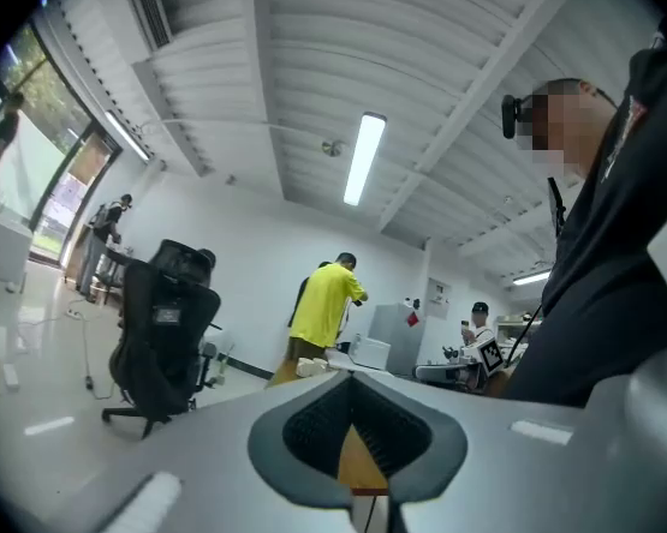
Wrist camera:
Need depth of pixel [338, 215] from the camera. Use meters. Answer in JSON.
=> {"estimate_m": 2.92}
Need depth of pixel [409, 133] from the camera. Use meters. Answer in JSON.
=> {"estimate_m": 1.46}
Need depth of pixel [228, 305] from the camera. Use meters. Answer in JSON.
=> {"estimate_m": 2.35}
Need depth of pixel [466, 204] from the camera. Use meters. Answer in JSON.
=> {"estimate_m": 1.93}
